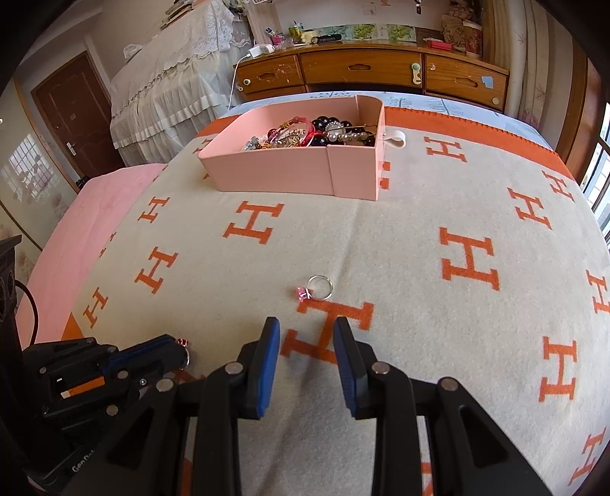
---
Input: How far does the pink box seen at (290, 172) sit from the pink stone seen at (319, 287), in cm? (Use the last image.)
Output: As the crow flies, the pink stone seen at (319, 287) to the pink box seen at (290, 172) is 9.9 centimetres.
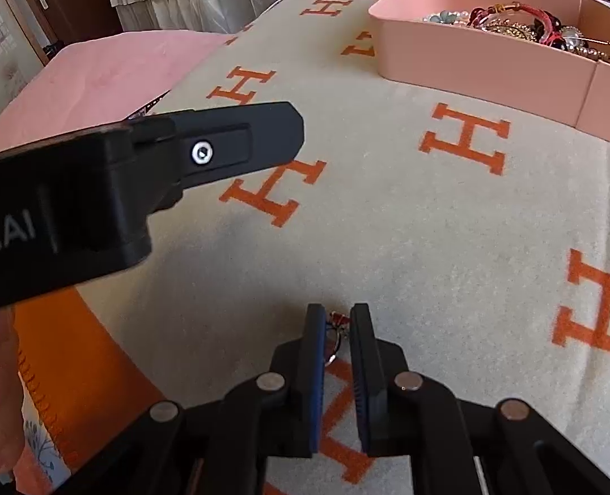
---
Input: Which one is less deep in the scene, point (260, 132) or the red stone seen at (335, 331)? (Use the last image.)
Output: Comparing point (260, 132) with the red stone seen at (335, 331), the nearer to the camera is point (260, 132).
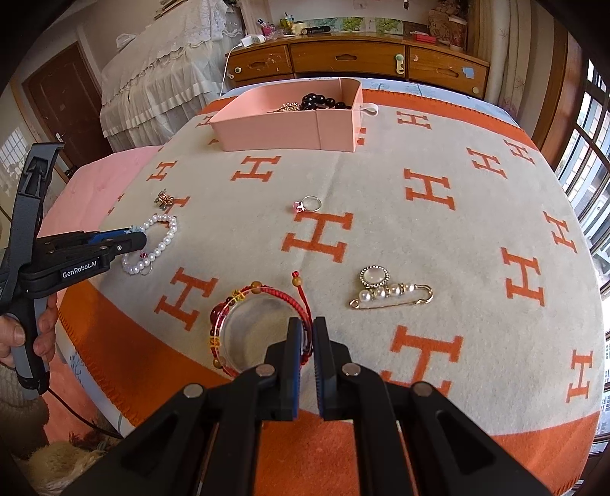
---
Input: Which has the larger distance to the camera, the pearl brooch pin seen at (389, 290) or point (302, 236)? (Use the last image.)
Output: When the pearl brooch pin seen at (389, 290) and point (302, 236) are compared by camera distance, the farther is point (302, 236).
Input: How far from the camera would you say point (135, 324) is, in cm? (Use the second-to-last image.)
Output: The image puts point (135, 324) at a depth of 15.9 centimetres.
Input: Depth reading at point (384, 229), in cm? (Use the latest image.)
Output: Relative to the camera, point (384, 229) sits at a depth of 16.4 centimetres.
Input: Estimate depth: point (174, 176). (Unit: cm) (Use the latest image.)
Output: The distance from the camera to point (174, 176) is 25.9 centimetres.
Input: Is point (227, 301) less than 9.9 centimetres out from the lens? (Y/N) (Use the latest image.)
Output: N
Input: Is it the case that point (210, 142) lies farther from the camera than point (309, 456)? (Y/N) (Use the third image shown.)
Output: Y
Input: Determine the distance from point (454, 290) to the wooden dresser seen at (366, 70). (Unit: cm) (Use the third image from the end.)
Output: As the crow flies, point (454, 290) to the wooden dresser seen at (366, 70) is 92.6 centimetres.
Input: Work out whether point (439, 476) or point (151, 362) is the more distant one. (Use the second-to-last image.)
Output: Comparing point (151, 362) and point (439, 476), the more distant object is point (151, 362).
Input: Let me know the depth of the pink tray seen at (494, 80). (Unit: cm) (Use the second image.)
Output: From where the picture was taken, the pink tray seen at (494, 80) is about 15.9 centimetres away.
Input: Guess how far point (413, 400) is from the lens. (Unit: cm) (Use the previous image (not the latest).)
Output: The z-distance from the camera to point (413, 400) is 7.3 centimetres.
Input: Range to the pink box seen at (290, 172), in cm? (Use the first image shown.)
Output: The distance from the camera to the pink box seen at (290, 172) is 18.3 centimetres.
